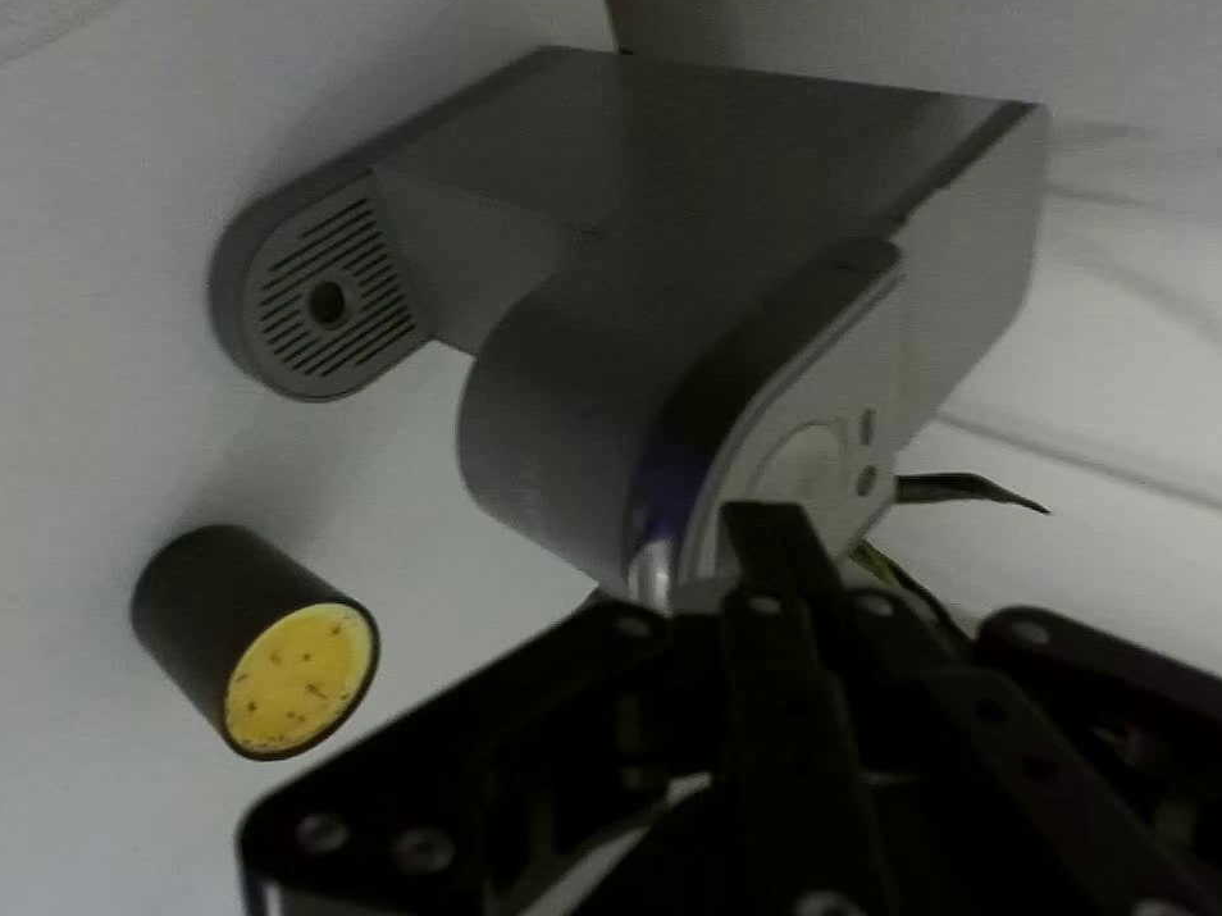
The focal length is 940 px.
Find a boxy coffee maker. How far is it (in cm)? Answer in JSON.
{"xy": [668, 250], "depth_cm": 36.6}
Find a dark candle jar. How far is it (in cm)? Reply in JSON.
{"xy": [229, 614], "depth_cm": 43.5}
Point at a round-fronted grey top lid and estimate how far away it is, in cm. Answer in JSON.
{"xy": [806, 456], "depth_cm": 33.4}
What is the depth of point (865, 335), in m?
0.333
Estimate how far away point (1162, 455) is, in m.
0.762
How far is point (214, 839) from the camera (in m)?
0.568
